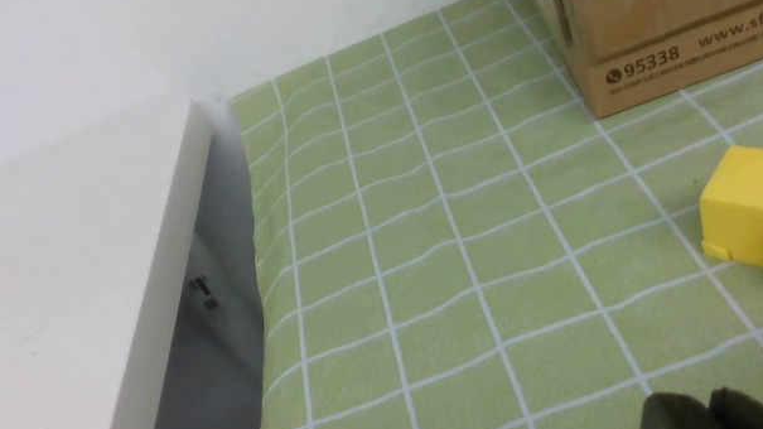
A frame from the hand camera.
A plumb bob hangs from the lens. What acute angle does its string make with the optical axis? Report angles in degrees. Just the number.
53
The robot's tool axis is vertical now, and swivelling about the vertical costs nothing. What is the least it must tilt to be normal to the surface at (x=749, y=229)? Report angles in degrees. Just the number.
89
